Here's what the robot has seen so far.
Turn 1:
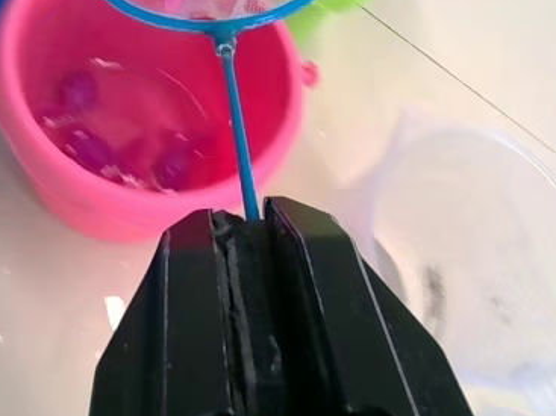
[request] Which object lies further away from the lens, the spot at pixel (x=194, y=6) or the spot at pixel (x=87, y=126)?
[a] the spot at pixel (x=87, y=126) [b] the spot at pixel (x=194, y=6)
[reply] [a] the spot at pixel (x=87, y=126)
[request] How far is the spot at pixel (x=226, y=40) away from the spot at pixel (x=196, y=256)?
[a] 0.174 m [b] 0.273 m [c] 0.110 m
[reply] [c] 0.110 m
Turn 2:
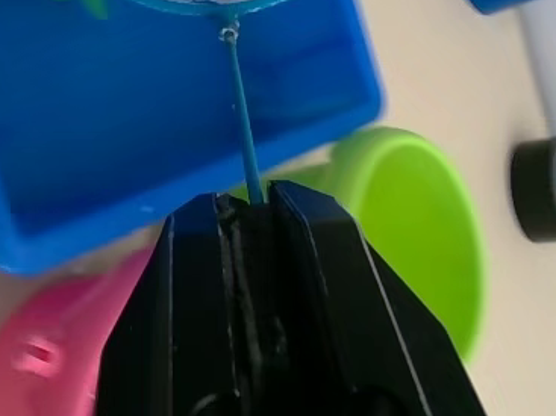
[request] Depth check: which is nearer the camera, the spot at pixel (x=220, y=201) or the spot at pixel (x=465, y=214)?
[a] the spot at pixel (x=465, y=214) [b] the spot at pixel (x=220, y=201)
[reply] [b] the spot at pixel (x=220, y=201)
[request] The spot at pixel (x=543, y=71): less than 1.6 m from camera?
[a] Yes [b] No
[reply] [a] Yes
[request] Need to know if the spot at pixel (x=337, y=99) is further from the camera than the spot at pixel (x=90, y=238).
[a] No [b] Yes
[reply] [b] Yes
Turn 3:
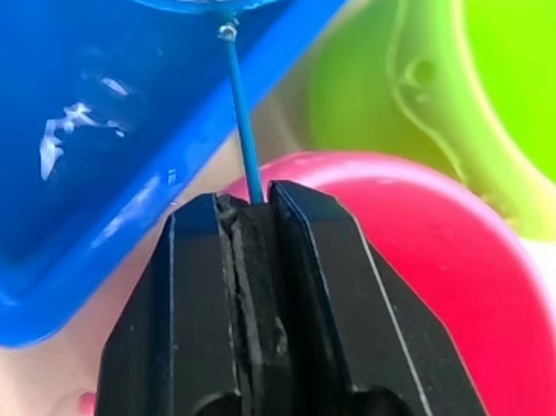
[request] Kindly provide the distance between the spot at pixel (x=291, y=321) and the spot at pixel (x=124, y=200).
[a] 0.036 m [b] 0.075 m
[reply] [b] 0.075 m
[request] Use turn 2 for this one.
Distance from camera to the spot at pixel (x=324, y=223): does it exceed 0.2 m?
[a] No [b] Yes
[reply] [a] No
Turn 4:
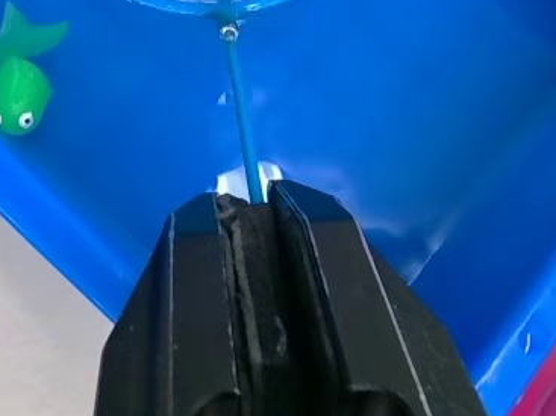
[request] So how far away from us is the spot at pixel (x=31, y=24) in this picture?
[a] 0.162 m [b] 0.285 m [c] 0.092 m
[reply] [a] 0.162 m
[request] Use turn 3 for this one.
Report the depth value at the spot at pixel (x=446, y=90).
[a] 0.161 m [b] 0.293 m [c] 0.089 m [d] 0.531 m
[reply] [a] 0.161 m
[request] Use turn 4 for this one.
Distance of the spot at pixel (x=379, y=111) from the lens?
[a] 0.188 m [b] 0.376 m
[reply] [a] 0.188 m
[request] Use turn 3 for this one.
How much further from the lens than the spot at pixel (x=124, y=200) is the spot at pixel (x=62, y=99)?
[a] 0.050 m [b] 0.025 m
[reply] [a] 0.050 m
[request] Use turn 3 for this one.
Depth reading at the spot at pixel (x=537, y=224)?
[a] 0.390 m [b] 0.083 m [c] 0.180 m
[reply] [c] 0.180 m
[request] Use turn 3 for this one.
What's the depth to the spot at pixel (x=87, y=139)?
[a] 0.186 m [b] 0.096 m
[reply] [a] 0.186 m
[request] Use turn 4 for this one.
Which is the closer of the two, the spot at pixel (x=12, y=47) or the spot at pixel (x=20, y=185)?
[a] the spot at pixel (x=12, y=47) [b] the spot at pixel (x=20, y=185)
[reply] [b] the spot at pixel (x=20, y=185)
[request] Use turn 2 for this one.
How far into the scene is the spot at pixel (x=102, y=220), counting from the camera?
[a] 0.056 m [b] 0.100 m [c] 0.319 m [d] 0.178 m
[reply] [d] 0.178 m
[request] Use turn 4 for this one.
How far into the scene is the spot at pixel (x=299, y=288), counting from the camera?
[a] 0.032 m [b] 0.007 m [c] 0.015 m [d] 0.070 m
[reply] [d] 0.070 m
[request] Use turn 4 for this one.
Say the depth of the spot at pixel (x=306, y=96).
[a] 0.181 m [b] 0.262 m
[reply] [a] 0.181 m
